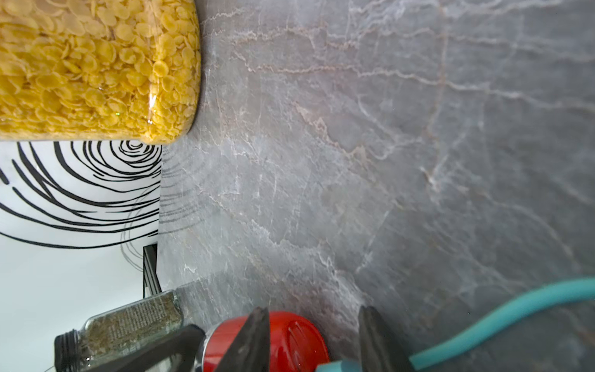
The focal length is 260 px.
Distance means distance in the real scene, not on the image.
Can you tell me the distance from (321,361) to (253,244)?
0.245 feet

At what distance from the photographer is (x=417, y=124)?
7.7cm

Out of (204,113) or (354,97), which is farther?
(204,113)

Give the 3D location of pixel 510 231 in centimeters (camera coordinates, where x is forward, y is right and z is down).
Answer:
(6.2, 5.3, 1.0)

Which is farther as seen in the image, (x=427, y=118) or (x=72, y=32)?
(x=72, y=32)

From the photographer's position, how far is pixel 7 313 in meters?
0.403

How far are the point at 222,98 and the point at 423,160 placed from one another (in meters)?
0.146

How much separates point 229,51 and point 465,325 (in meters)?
0.175

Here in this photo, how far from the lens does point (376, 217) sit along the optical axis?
9.3cm

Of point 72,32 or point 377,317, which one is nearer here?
point 377,317

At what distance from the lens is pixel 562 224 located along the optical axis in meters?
0.054

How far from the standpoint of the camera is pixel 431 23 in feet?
0.230

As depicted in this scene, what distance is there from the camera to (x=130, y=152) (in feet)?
1.239

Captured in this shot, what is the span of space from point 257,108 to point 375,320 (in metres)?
0.113

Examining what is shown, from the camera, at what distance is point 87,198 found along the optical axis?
1.249 feet

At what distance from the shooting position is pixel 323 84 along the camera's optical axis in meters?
0.106

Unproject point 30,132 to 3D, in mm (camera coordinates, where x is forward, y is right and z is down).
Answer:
(175, -169, -32)
